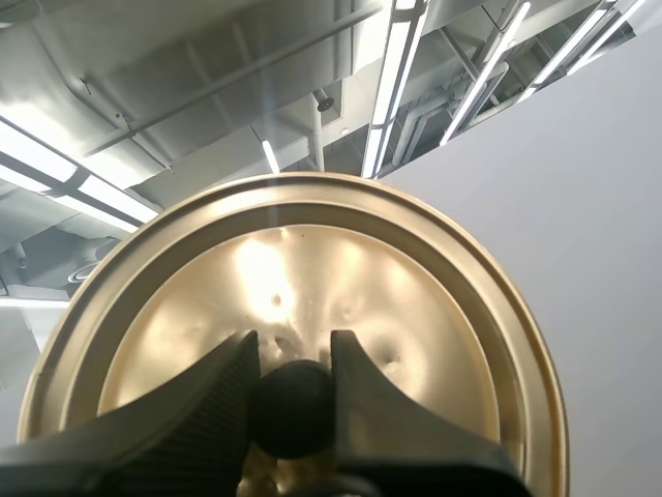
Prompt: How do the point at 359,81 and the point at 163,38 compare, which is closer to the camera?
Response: the point at 163,38

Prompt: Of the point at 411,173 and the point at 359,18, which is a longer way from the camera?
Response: the point at 359,18

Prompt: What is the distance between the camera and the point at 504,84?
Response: 3.86 metres

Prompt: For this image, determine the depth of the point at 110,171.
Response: 2.30 metres

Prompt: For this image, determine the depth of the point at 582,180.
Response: 0.44 metres

